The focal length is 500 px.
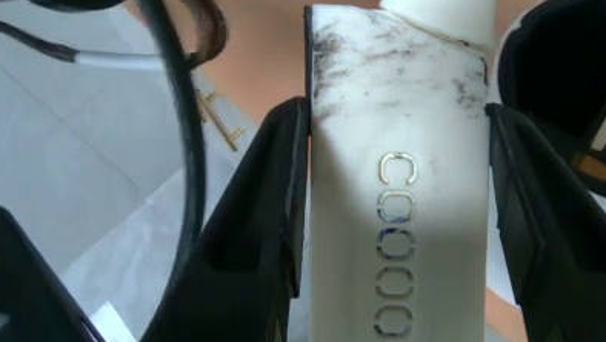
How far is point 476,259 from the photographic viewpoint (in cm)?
12.3

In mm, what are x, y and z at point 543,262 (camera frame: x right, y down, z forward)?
(43, 16, 86)

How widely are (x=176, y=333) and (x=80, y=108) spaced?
1.167 meters

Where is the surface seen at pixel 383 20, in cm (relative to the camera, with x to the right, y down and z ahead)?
(2.0, -3.8, 12.3)

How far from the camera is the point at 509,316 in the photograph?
372 mm

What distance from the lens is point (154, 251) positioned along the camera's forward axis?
1378mm

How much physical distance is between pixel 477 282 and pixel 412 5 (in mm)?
71

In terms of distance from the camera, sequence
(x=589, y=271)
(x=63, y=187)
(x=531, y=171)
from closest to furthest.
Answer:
(x=589, y=271)
(x=531, y=171)
(x=63, y=187)

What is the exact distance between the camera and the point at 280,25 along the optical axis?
59.0cm

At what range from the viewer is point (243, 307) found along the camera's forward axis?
7.9 cm

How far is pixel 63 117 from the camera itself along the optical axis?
3.684 feet

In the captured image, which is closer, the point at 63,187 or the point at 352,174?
the point at 352,174

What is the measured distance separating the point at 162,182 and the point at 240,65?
0.916 meters

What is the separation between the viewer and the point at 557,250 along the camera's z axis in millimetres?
83

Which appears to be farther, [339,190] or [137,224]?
[137,224]

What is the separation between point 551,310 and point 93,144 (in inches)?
49.06

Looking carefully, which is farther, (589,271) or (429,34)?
(429,34)

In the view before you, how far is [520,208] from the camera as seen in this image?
0.318 feet

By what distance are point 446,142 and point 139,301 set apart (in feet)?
4.374

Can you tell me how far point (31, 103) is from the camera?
105.9 cm

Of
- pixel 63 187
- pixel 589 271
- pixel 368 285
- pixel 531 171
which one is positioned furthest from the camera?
pixel 63 187

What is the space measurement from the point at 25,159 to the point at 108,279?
15.92 inches

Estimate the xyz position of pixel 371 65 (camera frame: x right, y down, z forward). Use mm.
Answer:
(17, -27, 123)
